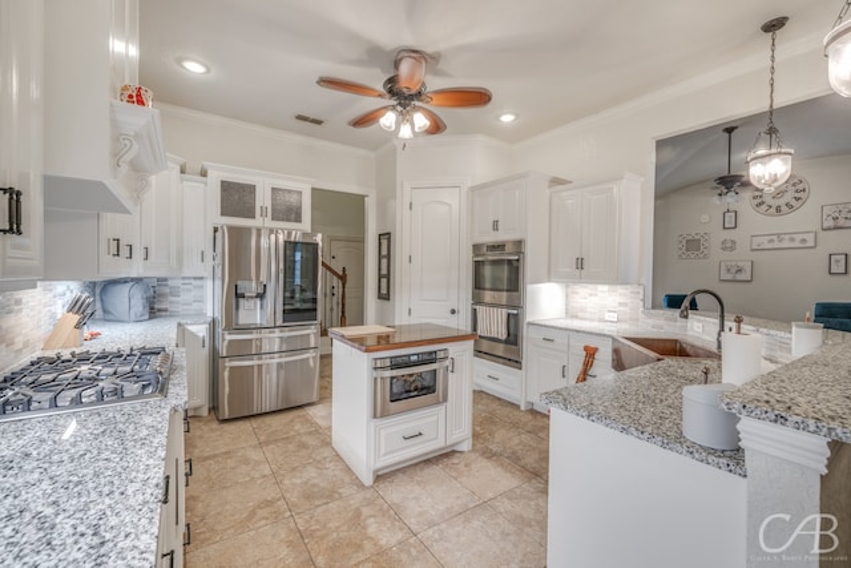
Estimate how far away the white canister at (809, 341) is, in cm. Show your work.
Edges: (799, 322), (799, 357)
Physical size ≈ 14.5 cm
Size in pixels = 357 − 322 = 35 px
Focal length ≈ 370 px
Depth = focal length × physical size / size in pixels = 370 × 14.5 / 35 = 153.3 cm
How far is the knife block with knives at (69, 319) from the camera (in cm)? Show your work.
Edges: (88, 293), (56, 350)
Physical size ≈ 36.1 cm
Size in pixels = √((88 − 56)² + (350 − 293)²) = 65 px
Depth = focal length × physical size / size in pixels = 370 × 36.1 / 65 = 205.5 cm
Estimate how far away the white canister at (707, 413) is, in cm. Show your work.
Edges: (712, 383), (712, 449)
Physical size ≈ 16.4 cm
Size in pixels = 449 − 383 = 66 px
Depth = focal length × physical size / size in pixels = 370 × 16.4 / 66 = 91.9 cm
